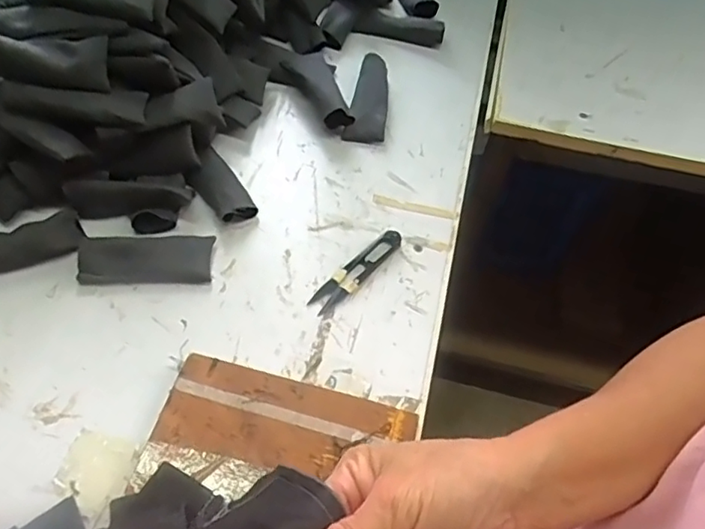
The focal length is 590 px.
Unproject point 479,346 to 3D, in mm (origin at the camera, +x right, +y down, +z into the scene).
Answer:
(239, 155, 1106)

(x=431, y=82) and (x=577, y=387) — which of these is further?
(x=577, y=387)

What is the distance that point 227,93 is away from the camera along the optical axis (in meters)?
0.566

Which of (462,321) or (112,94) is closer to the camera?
(112,94)

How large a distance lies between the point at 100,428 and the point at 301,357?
0.153 meters

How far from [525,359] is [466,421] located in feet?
0.770

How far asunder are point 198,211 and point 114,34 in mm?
160

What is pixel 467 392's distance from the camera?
1.237 m

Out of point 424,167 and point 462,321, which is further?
point 462,321

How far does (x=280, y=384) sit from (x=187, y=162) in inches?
8.76

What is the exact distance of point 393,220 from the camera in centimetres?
53.5

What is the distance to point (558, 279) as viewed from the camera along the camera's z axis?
40.40 inches

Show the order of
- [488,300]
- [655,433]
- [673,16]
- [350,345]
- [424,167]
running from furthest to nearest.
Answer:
[488,300] → [673,16] → [424,167] → [350,345] → [655,433]

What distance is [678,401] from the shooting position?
0.294m

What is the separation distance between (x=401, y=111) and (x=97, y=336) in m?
0.360

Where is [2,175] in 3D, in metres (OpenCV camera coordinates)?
(-0.290, -0.074, 0.486)

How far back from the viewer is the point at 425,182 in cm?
56.3

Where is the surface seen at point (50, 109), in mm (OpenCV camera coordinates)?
(-242, -124, 469)

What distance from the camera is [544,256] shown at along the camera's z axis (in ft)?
3.294

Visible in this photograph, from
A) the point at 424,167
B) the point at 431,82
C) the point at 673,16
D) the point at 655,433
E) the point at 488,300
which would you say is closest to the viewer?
the point at 655,433

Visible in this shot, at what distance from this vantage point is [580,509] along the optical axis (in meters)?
0.274

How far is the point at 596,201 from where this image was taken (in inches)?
34.73

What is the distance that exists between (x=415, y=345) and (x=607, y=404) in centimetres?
18.9
